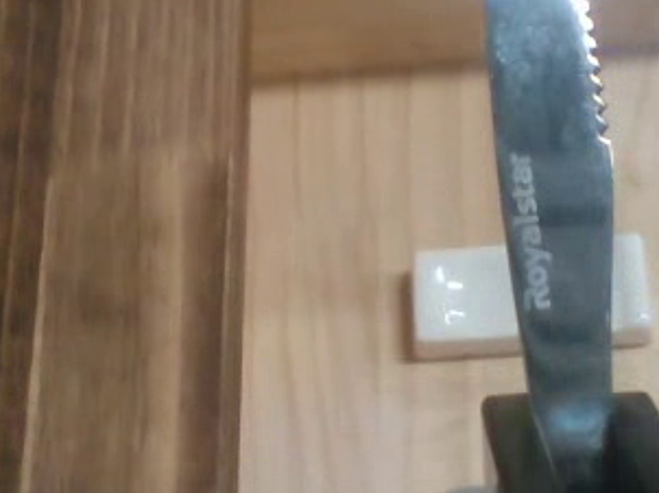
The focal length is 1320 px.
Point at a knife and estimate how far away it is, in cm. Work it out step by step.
Position in the image: (542, 51)
Endpoints: (497, 143), (605, 132)
Apparent size = √((605 - 497)² + (143 - 132)²) = 109 px
Real size ≈ 1.4 cm
Distance = focal length · real size / apparent size = 1320 · 1.4 / 109 = 17.0 cm
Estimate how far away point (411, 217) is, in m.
0.44
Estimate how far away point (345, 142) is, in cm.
45.4
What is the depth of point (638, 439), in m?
0.16
